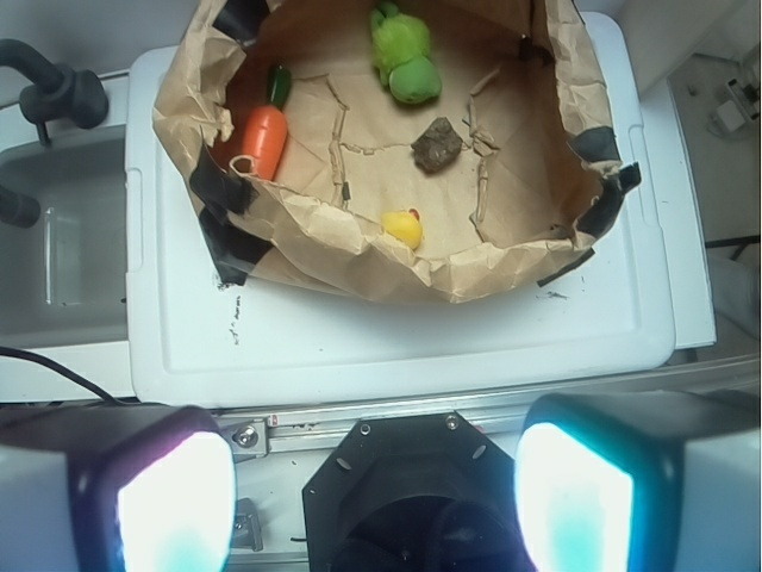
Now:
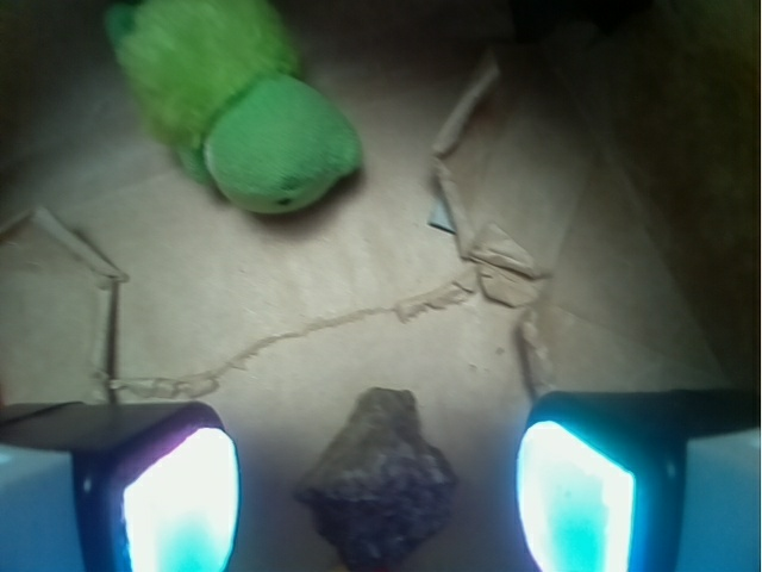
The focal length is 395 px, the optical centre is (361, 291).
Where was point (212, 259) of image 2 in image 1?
[381, 111]
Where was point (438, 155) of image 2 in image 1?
[471, 95]
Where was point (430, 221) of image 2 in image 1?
[462, 119]
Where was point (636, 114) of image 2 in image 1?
[551, 99]
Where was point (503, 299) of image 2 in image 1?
[479, 152]
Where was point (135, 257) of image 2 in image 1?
[353, 102]
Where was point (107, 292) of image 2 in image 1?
[342, 111]
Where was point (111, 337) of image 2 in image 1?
[339, 127]
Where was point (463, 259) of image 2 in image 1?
[470, 135]
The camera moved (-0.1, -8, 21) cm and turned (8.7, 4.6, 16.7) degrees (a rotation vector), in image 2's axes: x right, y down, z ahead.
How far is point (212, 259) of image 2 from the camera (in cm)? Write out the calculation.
Same point in image 1: (381, 111)
Lens distortion: small
Without the rotation = (381, 111) rotated by (-8.7, -4.6, -16.7) degrees = (308, 184)
Shift in x = 308 − 212 = 96 px
Pixels from centre = 308 − 361 = -53 px
Depth = (focal length × move right − pixels from centre × move ahead) ÷ shift = (395 × (-0.1) − (-53) × 21) ÷ 96 = (-39.5 − (-1113)) ÷ 96 = 1073.5 ÷ 96 = 11.2 cm
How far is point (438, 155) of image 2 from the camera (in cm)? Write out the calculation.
Same point in image 1: (471, 95)
Lens distortion: small
Without the rotation = (471, 95) rotated by (-8.7, -4.6, -16.7) degrees = (384, 150)
Shift in x = 384 − 438 = -54 px
Pixels from centre = 384 − 361 = 23 px
Depth = (focal length × move right − pixels from centre × move ahead) ÷ shift = (395 × (-0.1) − 23 × 21) ÷ (-54) = (-39.5 − 483) ÷ (-54) = -522.5 ÷ (-54) = 9.7 cm
